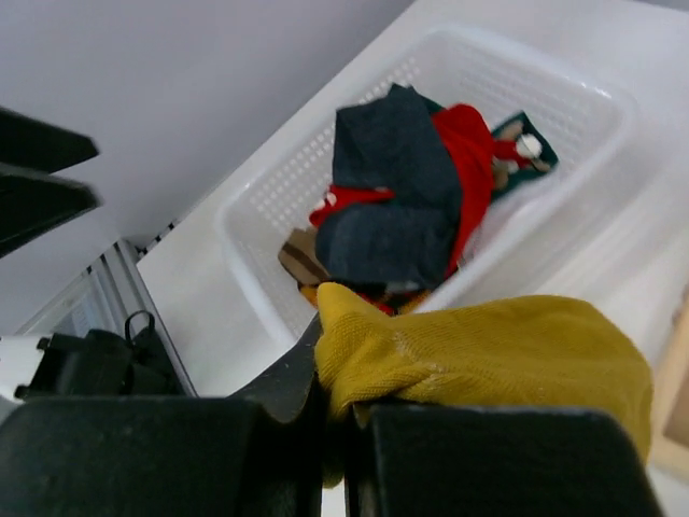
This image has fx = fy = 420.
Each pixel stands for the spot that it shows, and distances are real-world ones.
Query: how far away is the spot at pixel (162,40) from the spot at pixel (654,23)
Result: 607 millimetres
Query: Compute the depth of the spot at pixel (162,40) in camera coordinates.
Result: 566 millimetres
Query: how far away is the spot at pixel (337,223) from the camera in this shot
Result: 402 millimetres
